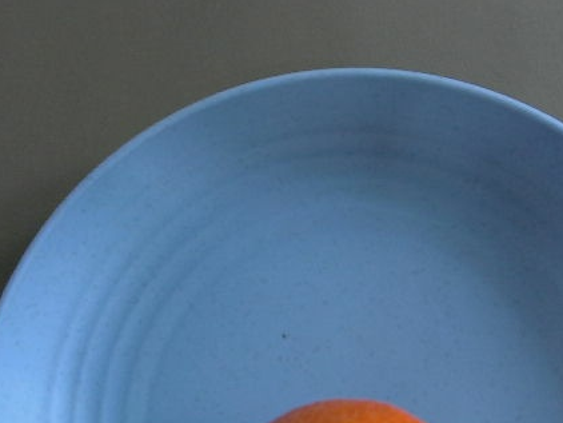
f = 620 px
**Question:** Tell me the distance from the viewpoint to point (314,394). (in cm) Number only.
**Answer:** 20.2

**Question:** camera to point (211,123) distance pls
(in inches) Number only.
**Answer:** 7.4

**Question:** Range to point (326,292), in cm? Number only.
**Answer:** 20.3

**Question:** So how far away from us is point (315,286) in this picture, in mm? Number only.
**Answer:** 204

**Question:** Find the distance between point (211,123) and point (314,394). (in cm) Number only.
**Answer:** 9.3

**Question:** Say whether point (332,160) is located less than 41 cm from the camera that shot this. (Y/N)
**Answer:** Y

